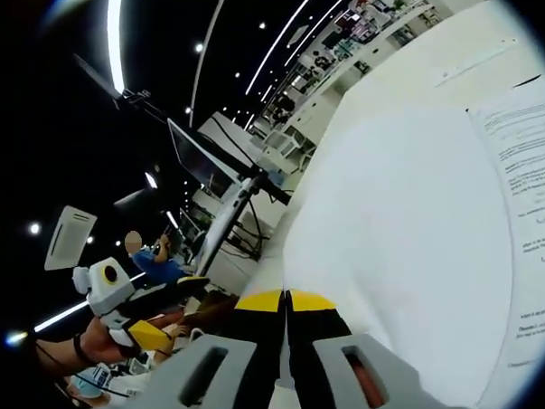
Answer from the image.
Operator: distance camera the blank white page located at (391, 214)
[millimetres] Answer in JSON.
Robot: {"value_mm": 181}
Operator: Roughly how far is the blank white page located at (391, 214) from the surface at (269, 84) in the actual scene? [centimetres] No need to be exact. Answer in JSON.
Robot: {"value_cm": 602}
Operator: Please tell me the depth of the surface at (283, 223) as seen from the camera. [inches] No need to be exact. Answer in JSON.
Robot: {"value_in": 19}
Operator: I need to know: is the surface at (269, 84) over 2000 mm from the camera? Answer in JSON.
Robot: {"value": true}
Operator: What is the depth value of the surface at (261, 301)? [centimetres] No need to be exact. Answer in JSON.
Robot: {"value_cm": 9}
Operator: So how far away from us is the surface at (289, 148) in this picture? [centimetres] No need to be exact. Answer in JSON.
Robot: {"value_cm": 312}
